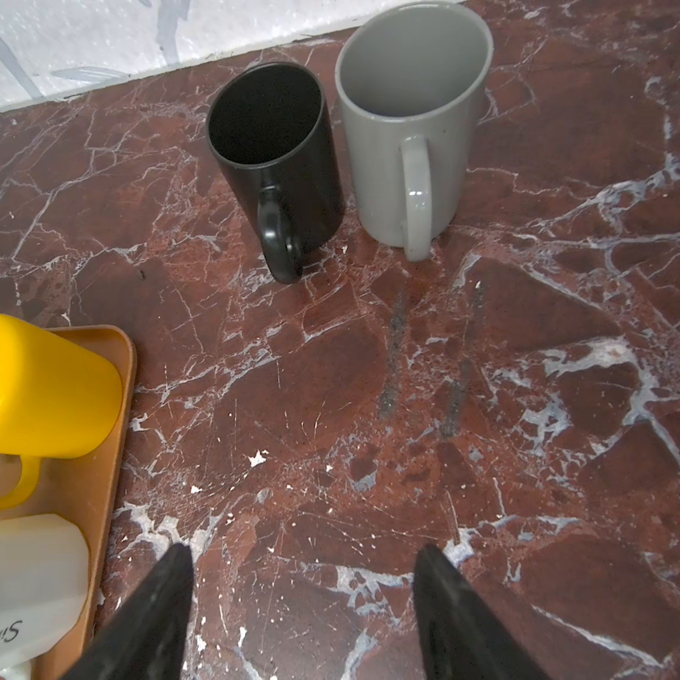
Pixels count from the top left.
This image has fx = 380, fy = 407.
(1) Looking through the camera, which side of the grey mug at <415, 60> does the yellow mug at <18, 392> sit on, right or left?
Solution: left
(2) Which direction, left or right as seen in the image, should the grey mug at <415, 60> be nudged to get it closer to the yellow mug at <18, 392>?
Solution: left
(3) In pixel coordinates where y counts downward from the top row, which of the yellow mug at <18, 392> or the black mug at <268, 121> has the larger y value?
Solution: the yellow mug
